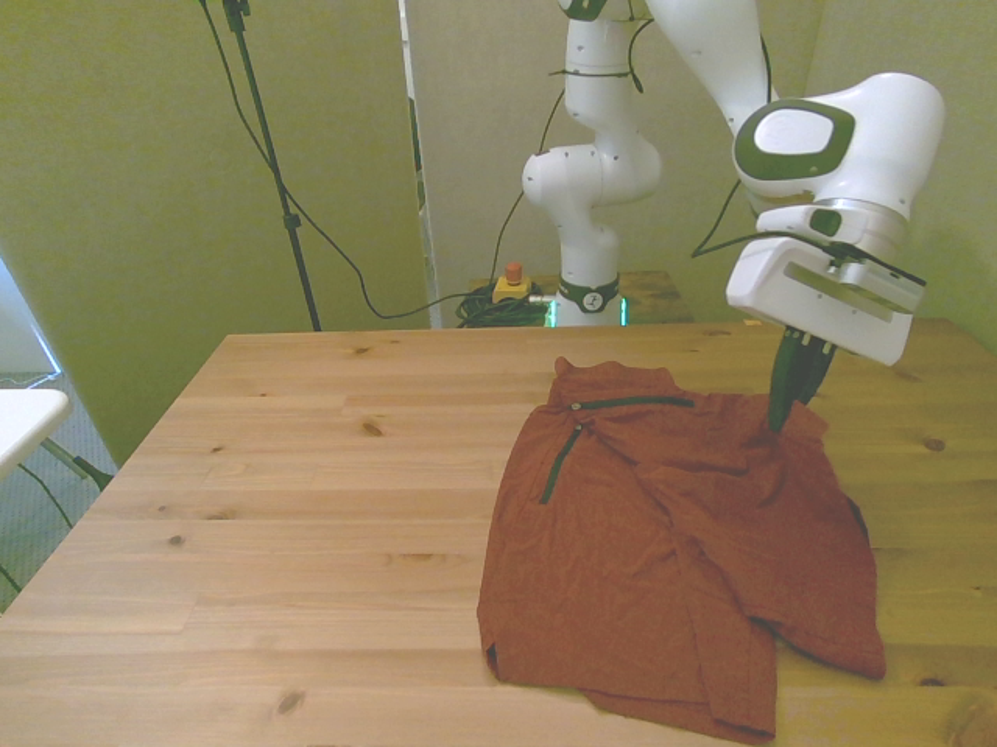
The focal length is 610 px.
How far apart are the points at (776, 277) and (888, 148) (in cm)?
15.0
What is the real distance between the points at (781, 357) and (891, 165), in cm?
19.4
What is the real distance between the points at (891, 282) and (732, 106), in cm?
29.0
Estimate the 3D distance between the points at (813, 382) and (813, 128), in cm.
24.0
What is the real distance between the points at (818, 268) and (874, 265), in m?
0.053
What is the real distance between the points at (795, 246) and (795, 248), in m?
0.002
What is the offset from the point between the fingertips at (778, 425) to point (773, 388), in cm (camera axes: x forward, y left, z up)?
0.1, 0.4, 3.7
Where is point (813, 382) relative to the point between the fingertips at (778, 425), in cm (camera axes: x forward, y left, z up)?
-1.1, -3.0, 4.4
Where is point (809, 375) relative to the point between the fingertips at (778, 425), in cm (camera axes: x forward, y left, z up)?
-1.4, -2.4, 5.0
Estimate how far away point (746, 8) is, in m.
0.672
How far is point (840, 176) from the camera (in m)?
0.570
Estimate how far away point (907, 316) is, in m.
0.602
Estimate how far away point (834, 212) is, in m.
0.547
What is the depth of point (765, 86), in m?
0.716
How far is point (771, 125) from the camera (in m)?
0.593
